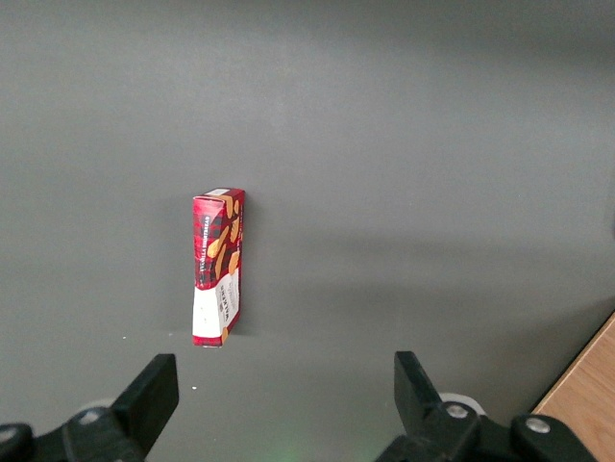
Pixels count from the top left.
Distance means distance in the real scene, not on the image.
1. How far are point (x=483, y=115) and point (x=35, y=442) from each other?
approx. 55 cm
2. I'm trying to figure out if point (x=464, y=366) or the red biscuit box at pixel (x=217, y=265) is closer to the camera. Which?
the red biscuit box at pixel (x=217, y=265)
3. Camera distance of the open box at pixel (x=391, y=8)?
not visible
